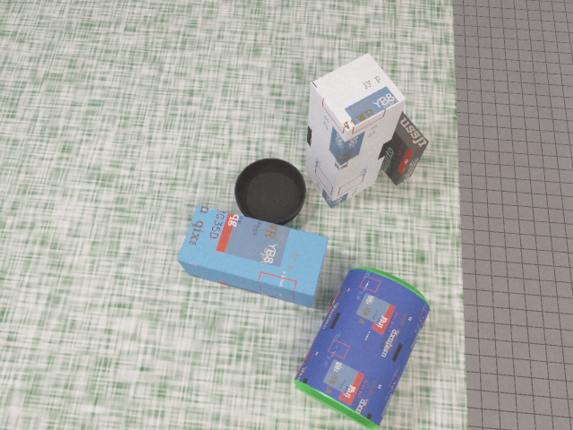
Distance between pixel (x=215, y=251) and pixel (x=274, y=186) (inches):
4.2
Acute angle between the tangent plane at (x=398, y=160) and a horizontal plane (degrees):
90
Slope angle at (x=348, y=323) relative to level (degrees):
30
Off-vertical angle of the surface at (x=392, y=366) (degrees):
47
